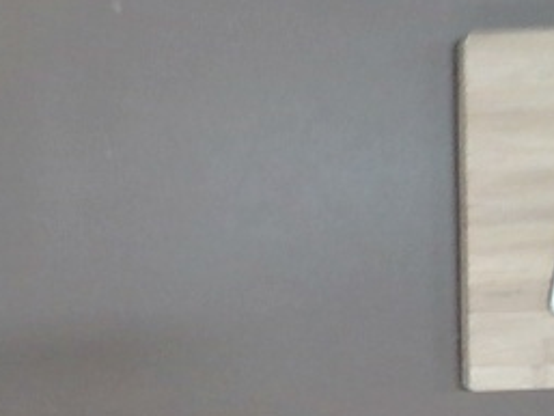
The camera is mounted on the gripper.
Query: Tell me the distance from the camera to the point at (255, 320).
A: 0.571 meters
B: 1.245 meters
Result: A
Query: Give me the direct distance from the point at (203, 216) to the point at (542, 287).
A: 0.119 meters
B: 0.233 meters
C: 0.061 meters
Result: B
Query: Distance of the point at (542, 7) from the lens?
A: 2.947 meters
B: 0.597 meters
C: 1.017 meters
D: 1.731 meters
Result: B
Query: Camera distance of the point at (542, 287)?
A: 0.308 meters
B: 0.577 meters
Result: B
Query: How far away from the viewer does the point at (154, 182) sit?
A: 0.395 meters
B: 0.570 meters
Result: B
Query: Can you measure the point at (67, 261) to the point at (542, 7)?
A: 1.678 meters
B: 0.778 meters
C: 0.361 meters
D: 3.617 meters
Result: C
